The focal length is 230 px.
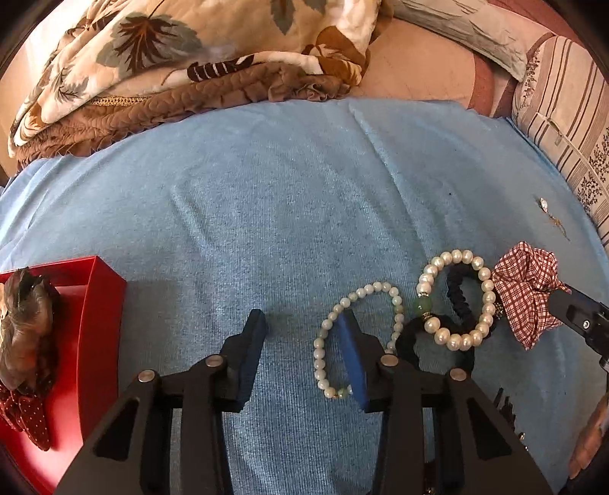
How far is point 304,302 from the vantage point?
0.128 metres

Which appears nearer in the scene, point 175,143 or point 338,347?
point 338,347

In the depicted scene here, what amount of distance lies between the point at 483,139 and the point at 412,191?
0.223m

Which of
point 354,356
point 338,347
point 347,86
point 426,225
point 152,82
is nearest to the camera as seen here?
point 354,356

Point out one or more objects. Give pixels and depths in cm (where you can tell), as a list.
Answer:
- blue bedspread [289,213]: 15.7 cm
- larger pearl bracelet [455,301]

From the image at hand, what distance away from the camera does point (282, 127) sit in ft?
0.713

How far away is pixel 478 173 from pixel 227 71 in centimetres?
32.1

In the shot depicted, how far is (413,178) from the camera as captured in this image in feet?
0.588

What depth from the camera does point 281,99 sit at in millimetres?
263

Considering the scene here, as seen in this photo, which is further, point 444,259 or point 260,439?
point 444,259

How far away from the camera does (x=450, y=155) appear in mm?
204

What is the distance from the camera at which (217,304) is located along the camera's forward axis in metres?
0.126

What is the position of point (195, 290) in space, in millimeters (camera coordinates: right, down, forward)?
(-64, 21, 129)

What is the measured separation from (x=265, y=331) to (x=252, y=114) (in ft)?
0.803

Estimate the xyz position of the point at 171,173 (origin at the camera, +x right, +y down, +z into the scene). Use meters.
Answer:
(-0.120, -0.075, 0.182)

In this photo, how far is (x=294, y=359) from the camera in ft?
0.368

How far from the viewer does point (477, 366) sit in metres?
0.104

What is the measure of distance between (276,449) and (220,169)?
0.202 metres
